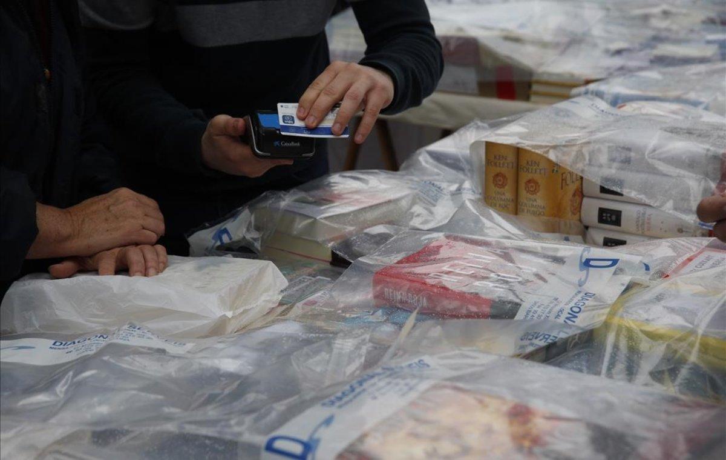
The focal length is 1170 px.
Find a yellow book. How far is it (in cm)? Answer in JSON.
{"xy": [501, 177], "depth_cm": 175.9}
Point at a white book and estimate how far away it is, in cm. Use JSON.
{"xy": [636, 220], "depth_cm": 168.5}
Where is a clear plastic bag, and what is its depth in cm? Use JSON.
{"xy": [477, 280], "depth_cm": 138.3}
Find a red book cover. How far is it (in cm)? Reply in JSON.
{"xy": [455, 281], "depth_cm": 137.9}
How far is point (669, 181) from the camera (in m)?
1.657
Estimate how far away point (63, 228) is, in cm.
149.3
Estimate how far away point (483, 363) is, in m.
1.170
